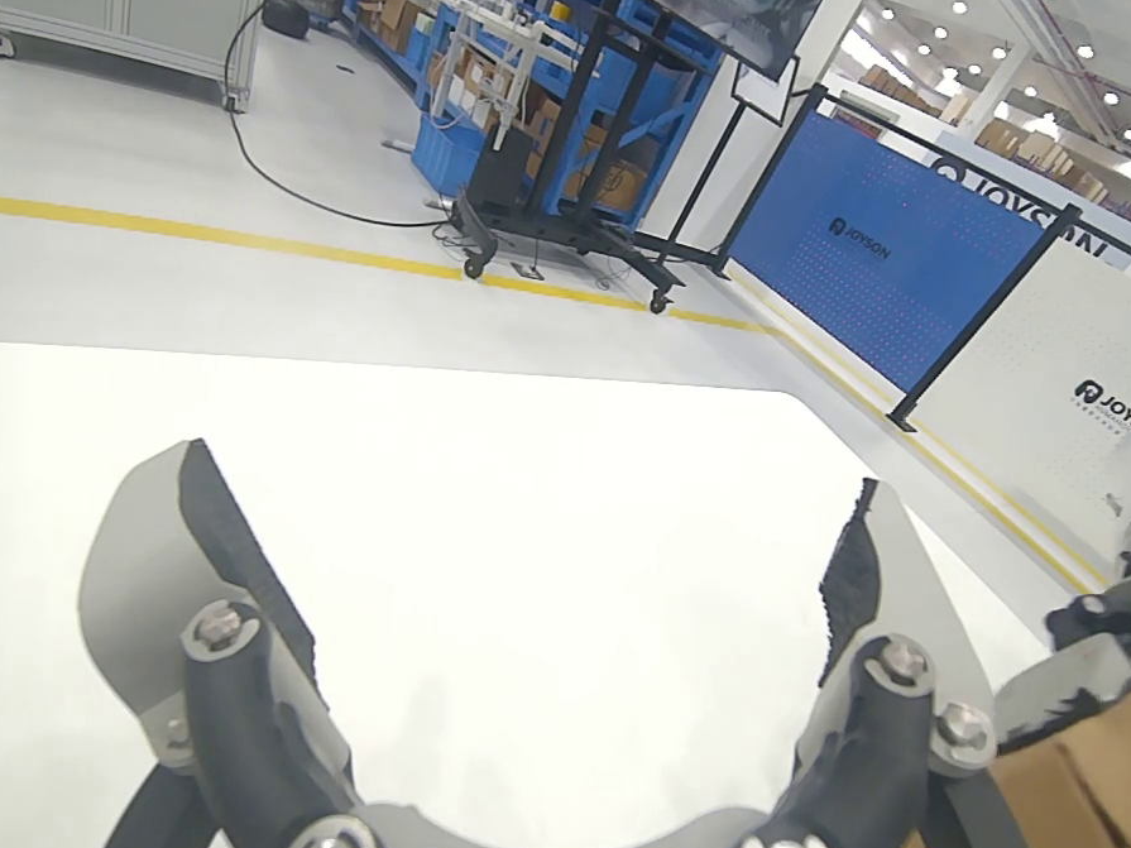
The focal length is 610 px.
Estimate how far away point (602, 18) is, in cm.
214.9
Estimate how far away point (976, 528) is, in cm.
251.7
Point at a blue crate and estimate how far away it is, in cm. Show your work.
Location: (444, 153)
Edge pixels: (438, 191), (455, 121)
Size in the image = sqrt((455 - 438)^2 + (191 - 121)^2) = 72 px
Real size: about 34.7 cm
Depth = focal length * real size / size in the image = 610 * 34.7 / 72 = 294.0 cm
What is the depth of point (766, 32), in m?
2.093
